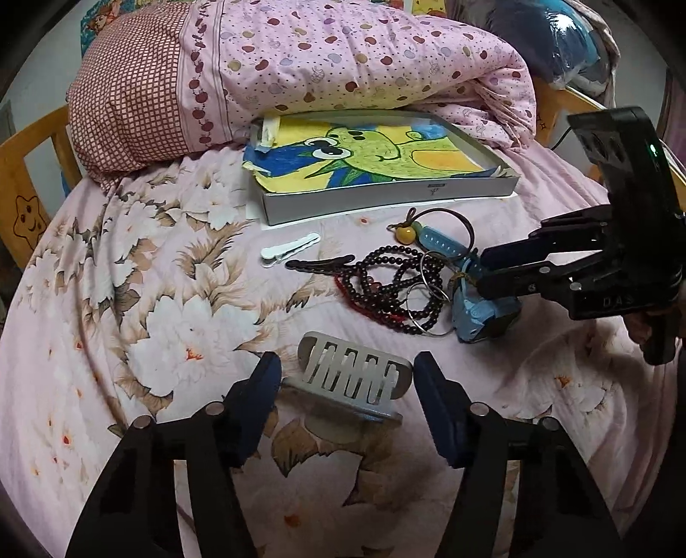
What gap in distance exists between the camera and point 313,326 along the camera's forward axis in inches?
6.68

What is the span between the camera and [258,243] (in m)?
0.219

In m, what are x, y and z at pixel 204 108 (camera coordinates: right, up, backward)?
(-0.189, 0.244, -0.256)

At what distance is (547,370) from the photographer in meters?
0.142

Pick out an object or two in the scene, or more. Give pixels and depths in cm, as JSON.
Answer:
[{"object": "yellow bead", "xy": [405, 234], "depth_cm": 22.5}, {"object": "black clip", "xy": [320, 263], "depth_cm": 20.3}, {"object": "white clip", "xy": [292, 251], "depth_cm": 21.4}, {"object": "watch", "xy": [480, 309], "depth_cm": 15.4}, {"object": "grey box", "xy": [386, 193], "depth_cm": 24.6}, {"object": "rolled pink quilt", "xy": [343, 65], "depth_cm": 27.2}]

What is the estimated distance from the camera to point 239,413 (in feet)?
0.232

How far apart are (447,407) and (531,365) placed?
4.73 inches

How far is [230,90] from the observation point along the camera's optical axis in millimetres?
253

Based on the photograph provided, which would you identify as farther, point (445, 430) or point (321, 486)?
point (321, 486)

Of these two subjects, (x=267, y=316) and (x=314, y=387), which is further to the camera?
(x=267, y=316)

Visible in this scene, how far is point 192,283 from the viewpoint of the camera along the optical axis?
0.185m

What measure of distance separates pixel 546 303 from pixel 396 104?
385 millimetres

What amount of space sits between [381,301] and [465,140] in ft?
1.225

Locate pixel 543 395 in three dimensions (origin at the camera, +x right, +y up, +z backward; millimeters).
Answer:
(143, -76, -138)

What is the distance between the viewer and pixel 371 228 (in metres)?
0.237

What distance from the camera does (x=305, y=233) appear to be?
0.230 metres

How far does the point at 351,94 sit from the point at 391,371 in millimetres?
383

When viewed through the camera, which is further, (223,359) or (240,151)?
(240,151)
